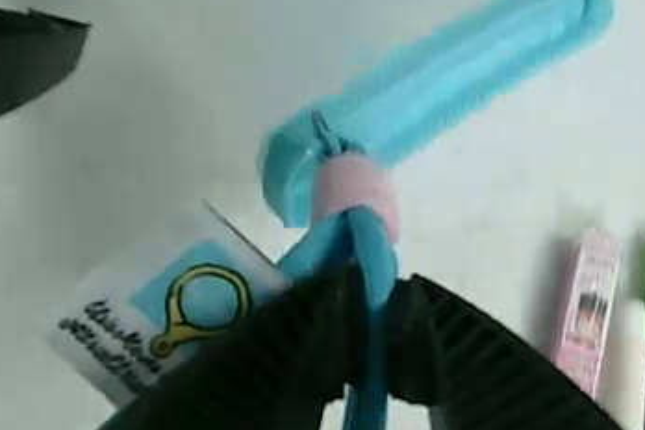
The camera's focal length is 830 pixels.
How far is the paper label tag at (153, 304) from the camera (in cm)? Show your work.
Physical size ≈ 3.1 cm
Edges: (73, 366), (242, 236)
Size in pixels = √((242 − 73)² + (366 − 236)²) = 213 px
Depth = focal length × physical size ÷ size in pixels = 830 × 3.1 ÷ 213 = 12.1 cm
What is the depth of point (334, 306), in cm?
12.2
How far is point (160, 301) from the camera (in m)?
0.129
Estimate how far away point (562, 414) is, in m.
0.101
